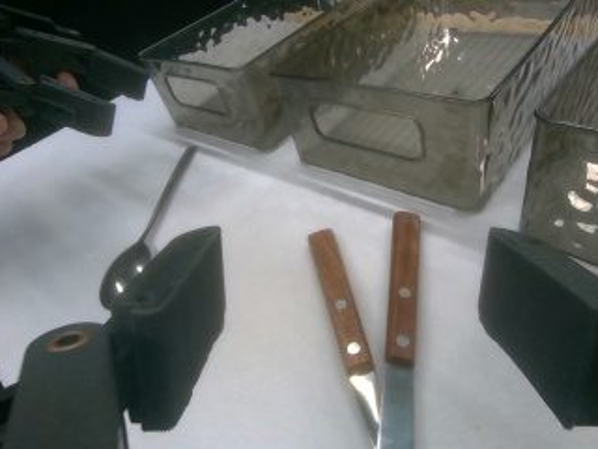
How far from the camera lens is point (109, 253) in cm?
30.8

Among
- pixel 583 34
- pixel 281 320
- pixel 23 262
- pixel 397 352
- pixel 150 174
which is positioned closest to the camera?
pixel 397 352

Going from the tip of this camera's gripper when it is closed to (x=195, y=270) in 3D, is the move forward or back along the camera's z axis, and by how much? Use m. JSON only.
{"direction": "back", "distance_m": 0.033}

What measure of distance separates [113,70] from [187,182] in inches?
3.96

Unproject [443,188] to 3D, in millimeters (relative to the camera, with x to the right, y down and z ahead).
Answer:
(87, -22, 241)

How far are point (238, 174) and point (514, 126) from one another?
0.207 meters

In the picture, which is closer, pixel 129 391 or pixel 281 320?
pixel 129 391

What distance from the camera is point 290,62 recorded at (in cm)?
29.2

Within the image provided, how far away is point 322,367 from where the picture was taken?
0.200m

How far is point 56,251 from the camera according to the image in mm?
327

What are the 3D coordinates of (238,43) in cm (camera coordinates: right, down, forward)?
(-6.9, -20.7, 46.9)

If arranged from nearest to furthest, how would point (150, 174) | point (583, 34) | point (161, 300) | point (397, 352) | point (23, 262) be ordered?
point (161, 300), point (397, 352), point (583, 34), point (23, 262), point (150, 174)

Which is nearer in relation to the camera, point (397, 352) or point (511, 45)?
point (397, 352)

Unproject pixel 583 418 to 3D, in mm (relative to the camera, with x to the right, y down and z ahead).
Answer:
(50, 34, 69)

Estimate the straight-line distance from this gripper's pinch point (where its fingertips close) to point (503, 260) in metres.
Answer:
0.040

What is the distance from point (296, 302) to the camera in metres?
0.232

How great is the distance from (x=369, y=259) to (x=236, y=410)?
10.9 centimetres

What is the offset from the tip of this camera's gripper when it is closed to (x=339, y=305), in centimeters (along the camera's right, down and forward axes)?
(0.7, 3.5, 9.6)

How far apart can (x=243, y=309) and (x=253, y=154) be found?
0.163 meters

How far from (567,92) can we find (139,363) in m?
0.216

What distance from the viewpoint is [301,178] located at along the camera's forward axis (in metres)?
0.315

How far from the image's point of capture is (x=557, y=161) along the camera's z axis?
175mm

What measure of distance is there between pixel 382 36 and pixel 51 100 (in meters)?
0.270

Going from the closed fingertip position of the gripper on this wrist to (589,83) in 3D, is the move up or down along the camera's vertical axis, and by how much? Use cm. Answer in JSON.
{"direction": "up", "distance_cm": 8.3}

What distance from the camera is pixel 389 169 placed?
10.33 inches

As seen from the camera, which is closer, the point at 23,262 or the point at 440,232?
the point at 440,232

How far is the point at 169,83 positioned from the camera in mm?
383
